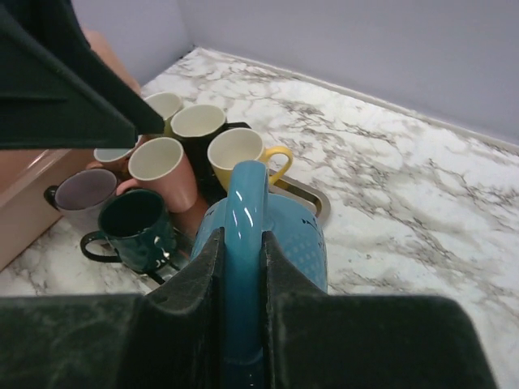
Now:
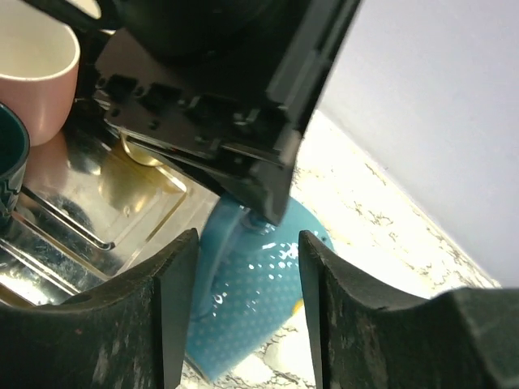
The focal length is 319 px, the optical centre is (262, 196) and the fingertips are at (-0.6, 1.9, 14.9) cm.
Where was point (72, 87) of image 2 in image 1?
[189, 170]
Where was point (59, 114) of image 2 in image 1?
[190, 188]
